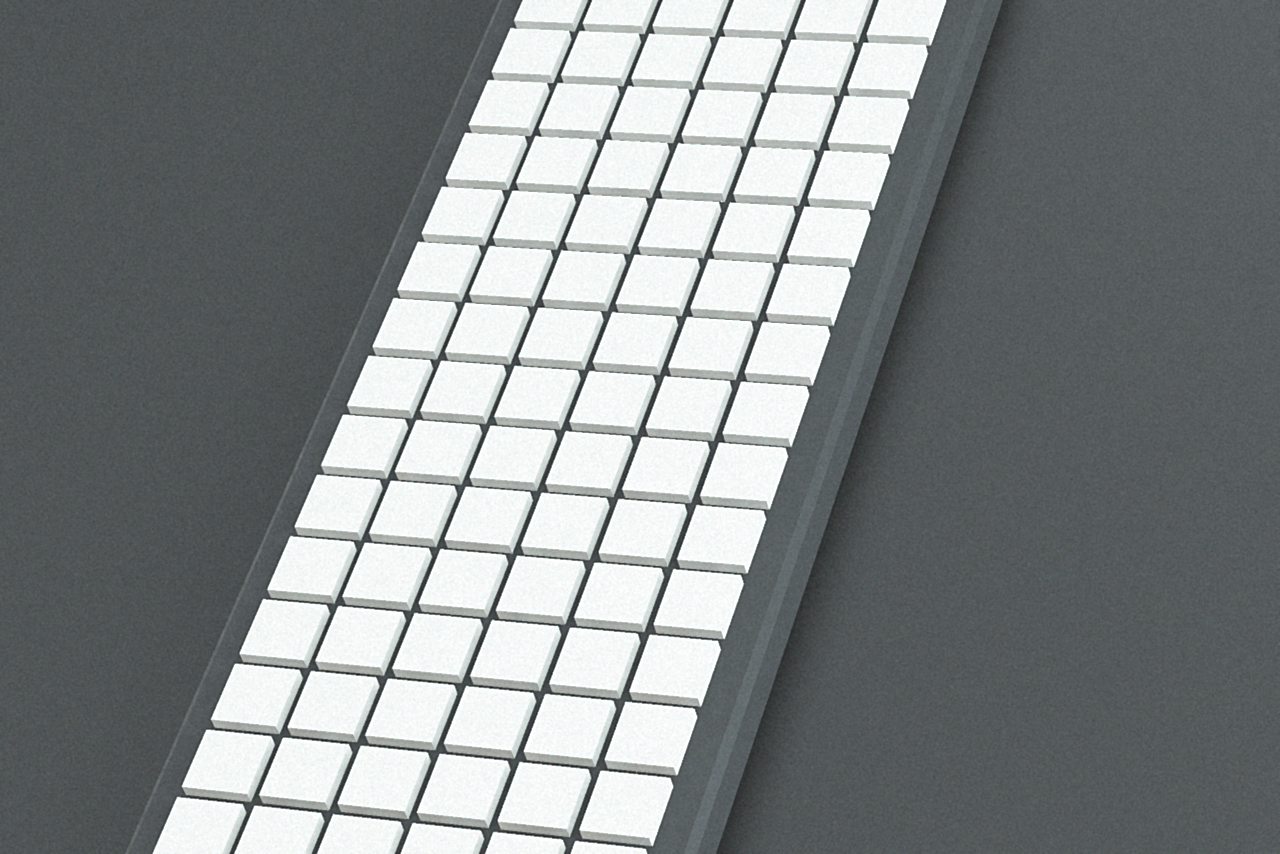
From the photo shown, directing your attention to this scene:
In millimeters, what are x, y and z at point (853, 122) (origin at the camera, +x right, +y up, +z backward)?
(52, 74, -1058)

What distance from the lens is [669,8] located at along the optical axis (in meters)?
1.10

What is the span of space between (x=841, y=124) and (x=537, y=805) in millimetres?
210

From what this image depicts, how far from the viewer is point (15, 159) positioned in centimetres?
114.4

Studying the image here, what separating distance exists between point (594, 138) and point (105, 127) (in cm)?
14.6

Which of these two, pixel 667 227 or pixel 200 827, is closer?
pixel 200 827

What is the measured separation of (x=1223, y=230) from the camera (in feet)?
3.38

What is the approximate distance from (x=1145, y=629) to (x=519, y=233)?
0.20m

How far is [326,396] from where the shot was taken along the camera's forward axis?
1.04 m

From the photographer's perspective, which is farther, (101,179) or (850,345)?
(101,179)

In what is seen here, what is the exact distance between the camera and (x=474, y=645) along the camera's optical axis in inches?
38.34

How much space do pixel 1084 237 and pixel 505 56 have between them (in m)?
0.16

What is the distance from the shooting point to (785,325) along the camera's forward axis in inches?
40.02

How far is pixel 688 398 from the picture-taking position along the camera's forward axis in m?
1.01

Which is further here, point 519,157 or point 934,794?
point 519,157

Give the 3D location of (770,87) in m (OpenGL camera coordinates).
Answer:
(0.032, 0.084, -1.077)

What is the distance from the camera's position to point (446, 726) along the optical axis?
3.152 feet

